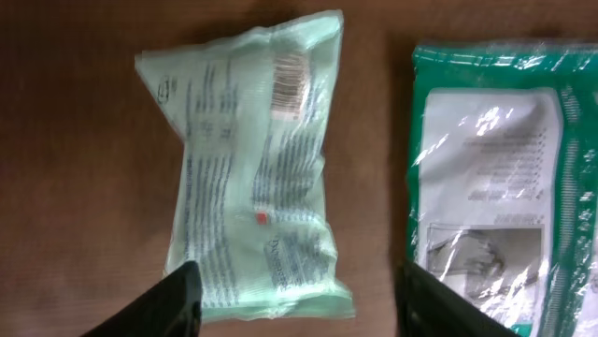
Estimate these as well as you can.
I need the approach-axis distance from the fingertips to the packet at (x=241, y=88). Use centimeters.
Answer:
3.8
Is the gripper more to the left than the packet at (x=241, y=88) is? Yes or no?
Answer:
No
